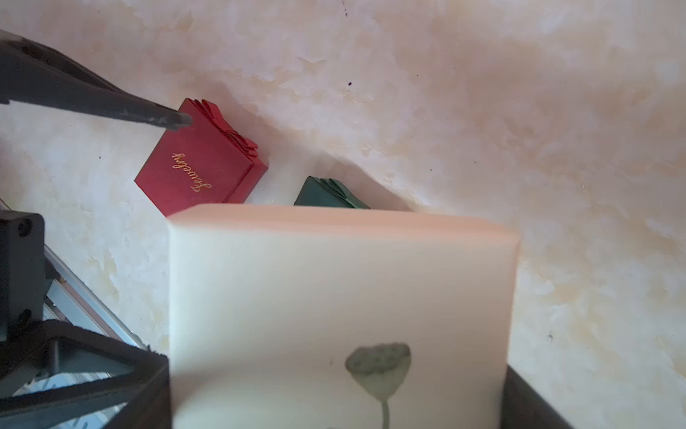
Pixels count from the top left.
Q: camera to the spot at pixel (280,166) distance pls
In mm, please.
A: About 284 mm.
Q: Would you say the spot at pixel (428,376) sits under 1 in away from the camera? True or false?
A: false
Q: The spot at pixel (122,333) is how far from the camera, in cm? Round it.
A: Depth: 33 cm.
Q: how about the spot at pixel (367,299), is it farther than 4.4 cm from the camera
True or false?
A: true
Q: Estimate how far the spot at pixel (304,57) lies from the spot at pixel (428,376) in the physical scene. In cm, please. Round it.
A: Close to 26 cm.
